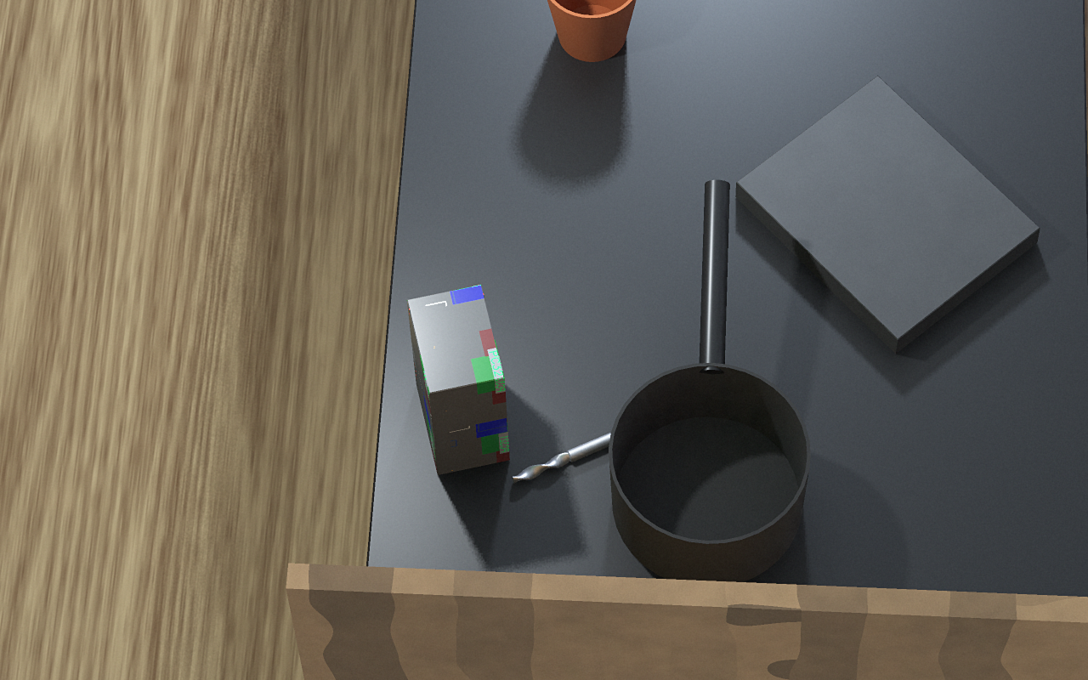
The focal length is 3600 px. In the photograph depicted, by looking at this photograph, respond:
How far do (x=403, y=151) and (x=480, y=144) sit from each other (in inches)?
2.79

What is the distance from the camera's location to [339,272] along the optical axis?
13.430 feet

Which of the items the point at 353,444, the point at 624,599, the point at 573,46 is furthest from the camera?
the point at 353,444

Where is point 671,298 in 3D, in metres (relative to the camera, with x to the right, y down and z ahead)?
(0.113, -0.037, 3.207)

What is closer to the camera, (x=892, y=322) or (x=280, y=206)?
(x=892, y=322)

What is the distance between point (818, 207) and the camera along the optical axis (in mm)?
3216

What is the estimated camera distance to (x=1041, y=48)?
3323mm

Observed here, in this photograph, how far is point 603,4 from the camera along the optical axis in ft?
10.984

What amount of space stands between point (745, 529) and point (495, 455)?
0.225m

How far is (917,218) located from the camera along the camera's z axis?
3.209 m

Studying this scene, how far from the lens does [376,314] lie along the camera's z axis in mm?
4067

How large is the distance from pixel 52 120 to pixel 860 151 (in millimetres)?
1286

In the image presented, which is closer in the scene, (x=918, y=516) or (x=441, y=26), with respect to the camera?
(x=918, y=516)

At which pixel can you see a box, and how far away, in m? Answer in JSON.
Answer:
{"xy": [459, 379], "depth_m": 2.997}

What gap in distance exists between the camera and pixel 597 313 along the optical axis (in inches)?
126.04

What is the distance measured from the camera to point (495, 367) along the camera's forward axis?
9.848ft

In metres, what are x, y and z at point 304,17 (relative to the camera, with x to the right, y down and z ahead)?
(-0.283, -0.381, 4.257)

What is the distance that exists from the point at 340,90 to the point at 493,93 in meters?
0.919
